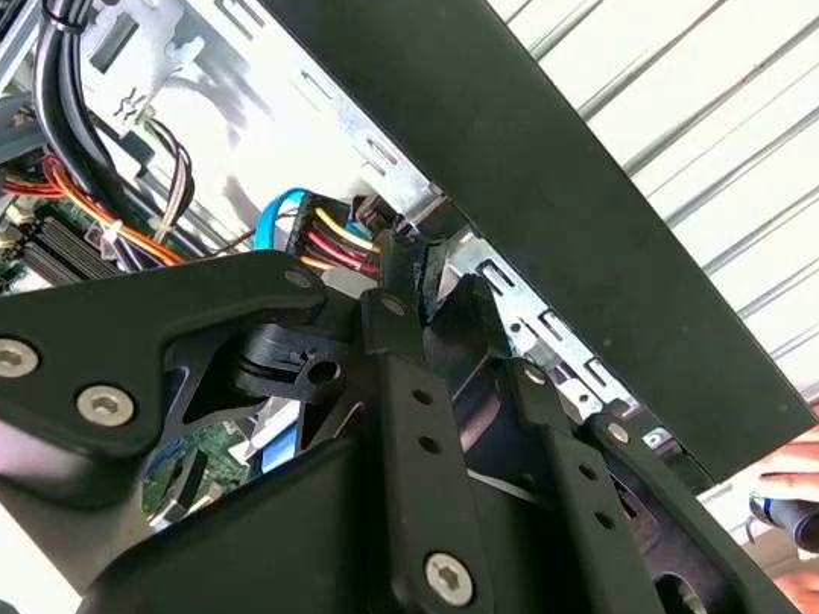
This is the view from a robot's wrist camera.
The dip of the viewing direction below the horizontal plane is 63 degrees.
